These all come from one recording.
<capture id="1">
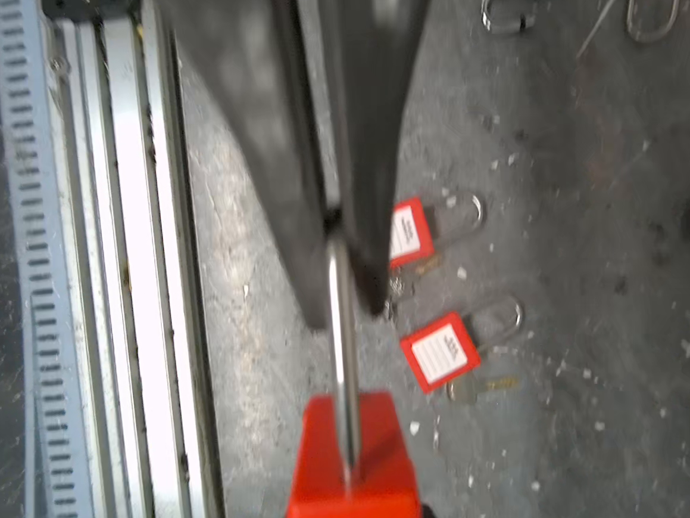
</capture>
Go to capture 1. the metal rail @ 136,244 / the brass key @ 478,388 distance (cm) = 27.6
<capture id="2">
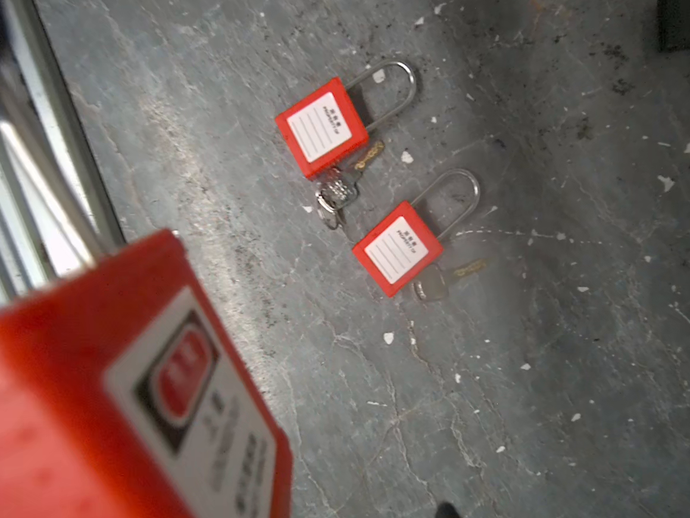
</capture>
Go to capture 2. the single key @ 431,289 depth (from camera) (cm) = 26.9
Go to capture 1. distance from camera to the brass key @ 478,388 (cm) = 28.6
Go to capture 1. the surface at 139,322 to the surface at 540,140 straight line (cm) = 32.3
